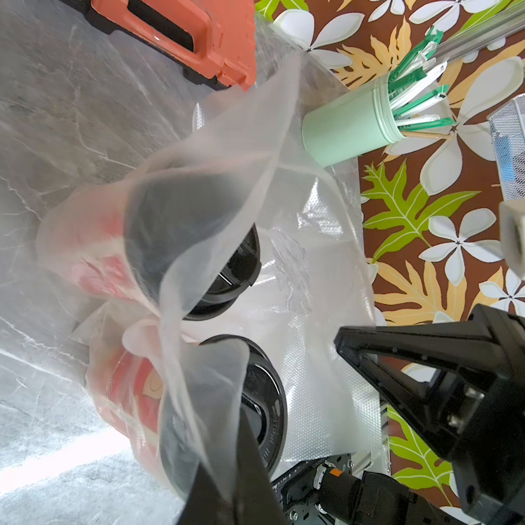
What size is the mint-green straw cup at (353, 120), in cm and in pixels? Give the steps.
True size ≈ 15.2 cm
Edges: (302, 139), (390, 108)
Apparent size = √((390 − 302)² + (139 − 108)²) = 93 px
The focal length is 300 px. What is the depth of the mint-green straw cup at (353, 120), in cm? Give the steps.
Distance = focal length × true size / apparent size = 300 × 15.2 / 93 = 49.0 cm
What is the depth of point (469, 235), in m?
0.606
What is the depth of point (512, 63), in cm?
57.0
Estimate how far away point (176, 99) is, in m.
0.377
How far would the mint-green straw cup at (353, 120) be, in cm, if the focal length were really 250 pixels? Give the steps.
Distance = focal length × true size / apparent size = 250 × 15.2 / 93 = 40.9 cm
